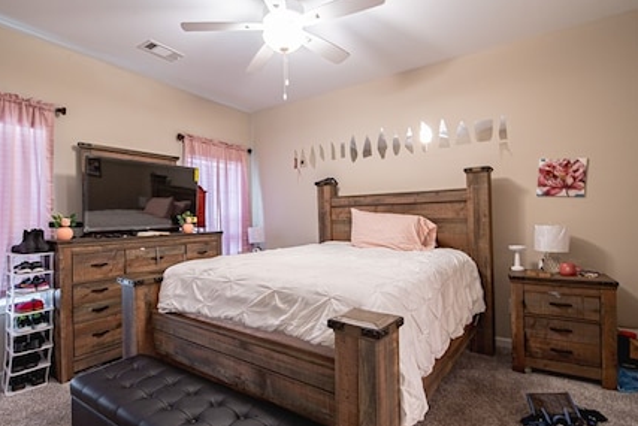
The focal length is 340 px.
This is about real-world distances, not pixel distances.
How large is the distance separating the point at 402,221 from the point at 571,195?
4.51 feet

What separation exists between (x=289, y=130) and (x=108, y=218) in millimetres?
2527

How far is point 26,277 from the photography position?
7.99 feet

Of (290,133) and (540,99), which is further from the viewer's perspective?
(290,133)

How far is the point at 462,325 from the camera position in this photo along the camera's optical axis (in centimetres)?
242

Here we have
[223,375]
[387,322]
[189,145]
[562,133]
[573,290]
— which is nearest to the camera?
[387,322]

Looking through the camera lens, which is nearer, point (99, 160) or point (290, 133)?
point (99, 160)

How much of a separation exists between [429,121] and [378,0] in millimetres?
1916

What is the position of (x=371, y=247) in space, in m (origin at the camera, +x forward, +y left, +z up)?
(3.16, -0.47, -0.32)

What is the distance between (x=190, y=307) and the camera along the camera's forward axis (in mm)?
1852

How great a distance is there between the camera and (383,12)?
2.64m

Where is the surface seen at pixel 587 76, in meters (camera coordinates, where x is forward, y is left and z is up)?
(2.94, -2.19, 1.11)

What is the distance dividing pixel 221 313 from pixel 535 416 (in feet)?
6.21

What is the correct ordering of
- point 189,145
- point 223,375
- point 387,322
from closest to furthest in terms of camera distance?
point 387,322
point 223,375
point 189,145

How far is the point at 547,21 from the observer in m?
2.89

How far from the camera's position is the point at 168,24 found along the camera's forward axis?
8.67 ft

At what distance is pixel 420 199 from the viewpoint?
3396mm

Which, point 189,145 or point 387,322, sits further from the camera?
point 189,145

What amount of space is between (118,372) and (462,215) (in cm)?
290

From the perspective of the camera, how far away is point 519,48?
126 inches

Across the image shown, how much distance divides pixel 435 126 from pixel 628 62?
1.46 metres

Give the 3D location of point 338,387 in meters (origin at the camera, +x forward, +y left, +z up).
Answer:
(1.15, -0.06, -0.60)

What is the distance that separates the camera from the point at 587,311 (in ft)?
8.12
